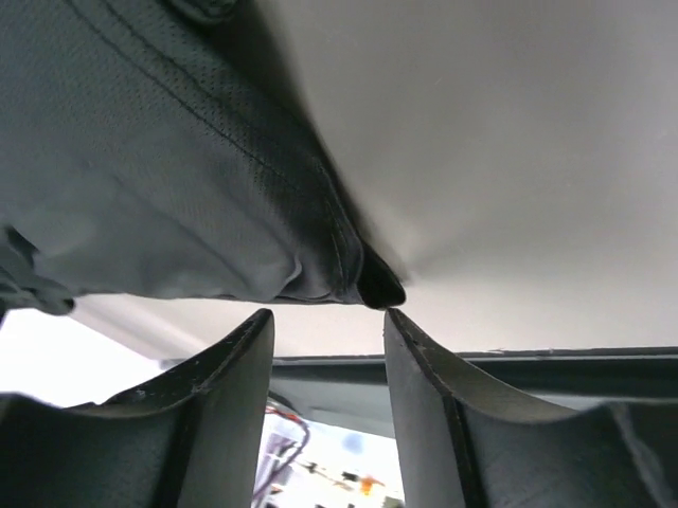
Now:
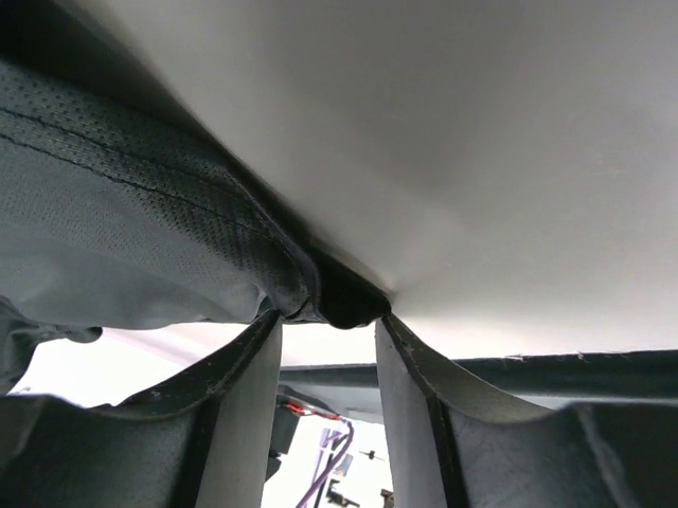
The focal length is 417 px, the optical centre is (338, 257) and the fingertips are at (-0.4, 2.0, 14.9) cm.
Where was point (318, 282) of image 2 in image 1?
[362, 262]
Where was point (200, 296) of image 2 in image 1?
[232, 270]
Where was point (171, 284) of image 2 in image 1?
[211, 251]
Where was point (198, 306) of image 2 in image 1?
[224, 279]
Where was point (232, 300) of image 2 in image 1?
[262, 277]
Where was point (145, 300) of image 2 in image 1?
[172, 267]
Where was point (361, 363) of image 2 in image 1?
[341, 356]
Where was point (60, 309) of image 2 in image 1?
[79, 269]
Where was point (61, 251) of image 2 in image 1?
[107, 211]
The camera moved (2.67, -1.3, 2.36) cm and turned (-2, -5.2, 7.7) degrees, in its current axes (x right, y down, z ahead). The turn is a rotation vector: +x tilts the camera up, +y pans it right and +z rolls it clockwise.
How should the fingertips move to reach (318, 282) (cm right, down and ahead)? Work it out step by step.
In image 1: (362, 262)
Lens distortion: small
Without the rotation = (362, 262) rotated by (2, 5.2, -7.7) degrees = (400, 242)
Disparity in x = 400 - 318 = 82 px
Pixels from centre = 400 - 338 = 62 px
Depth = (focal length * move right - pixels from centre * move ahead) / disparity = (417 * 2.67 - 62 * 2.36) / 82 = (1113.39 - 146.32) / 82 = 967.07 / 82 = 11.8 cm
Right of the camera = (x - centre x) * depth / focal length = (318 - 338) * 11.8 / 417 = -0.6 cm
Down from the camera = (y - centre y) * depth / focal length = (282 - 257) * 11.8 / 417 = 0.7 cm
From the fingertips = (right, down, depth) - fingertips = (-0.6, 0.7, 11.8) - (-0.4, 2.0, 14.9) = (-0.2, -1.3, -3.1) cm
Between the fingers? no
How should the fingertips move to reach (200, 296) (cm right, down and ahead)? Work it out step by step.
In image 1: (232, 270)
Lens distortion: small
Without the rotation = (232, 270) rotated by (2, 5.2, -7.7) degrees = (273, 267)
Disparity in x = 273 - 200 = 73 px
Pixels from centre = 273 - 338 = -65 px
Depth = (focal length * move right - pixels from centre * move ahead) / disparity = (417 * 2.67 - (-65) * 2.36) / 73 = (1113.39 - (-153.4)) / 73 = 1266.79 / 73 = 17.4 cm
Right of the camera = (x - centre x) * depth / focal length = (200 - 338) * 17.4 / 417 = -5.8 cm
Down from the camera = (y - centre y) * depth / focal length = (296 - 257) * 17.4 / 417 = 1.6 cm
From the fingertips = (right, down, depth) - fingertips = (-5.8, 1.6, 17.4) - (-0.4, 2.0, 14.9) = (-5.4, -0.4, 2.5) cm
Between the fingers? no
